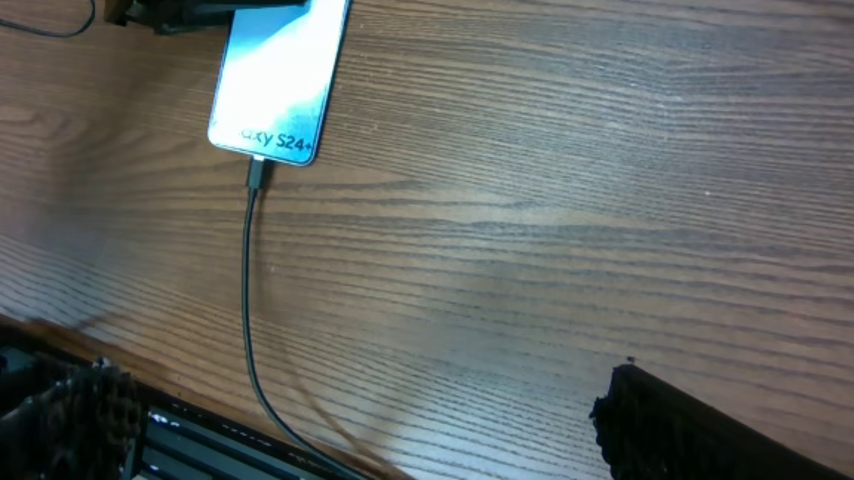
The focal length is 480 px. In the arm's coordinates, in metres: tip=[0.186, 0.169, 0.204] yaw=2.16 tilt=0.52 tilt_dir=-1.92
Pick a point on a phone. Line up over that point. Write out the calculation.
Phone: at (285, 40)
Spot straight below the gripper: (487, 261)
Offset right in the picture ~ -0.138 m
Offset up in the picture ~ 0.150 m
Picture right, in the arm's axes = (cos(yaw), sin(yaw)) = (cos(2.16), sin(2.16)) = (-0.556, 0.831)
Picture up, in the arm's axes = (-sin(yaw), cos(yaw)) = (-0.831, -0.556)
Move = offset right * picture right + offset up * picture up = -0.138 * (-0.556, 0.831) + 0.150 * (-0.831, -0.556) = (-0.048, -0.198) m
Goal = tip + move = (0.186, 0.169) + (-0.048, -0.198) = (0.138, -0.029) m
Length of the move = sqrt((-0.048)**2 + (-0.198)**2) = 0.204 m
Lined up before moving (within 0.02 m)? 0.204 >= 0.02, so no
